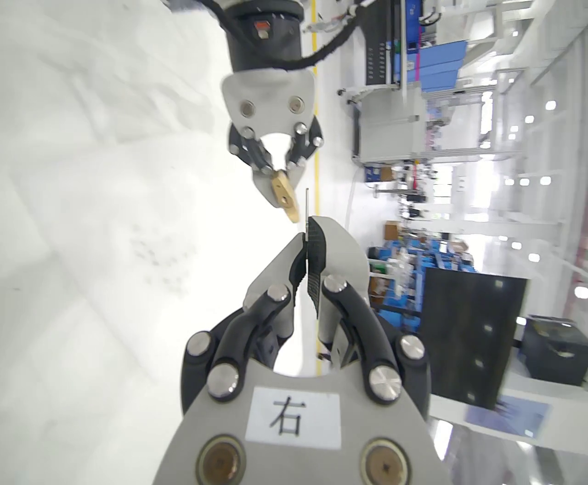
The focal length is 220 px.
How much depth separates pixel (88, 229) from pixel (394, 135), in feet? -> 8.8 feet.
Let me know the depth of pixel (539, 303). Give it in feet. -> 14.2 feet.
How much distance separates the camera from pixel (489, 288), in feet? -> 5.6 feet.
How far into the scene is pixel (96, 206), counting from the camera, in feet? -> 0.7 feet.
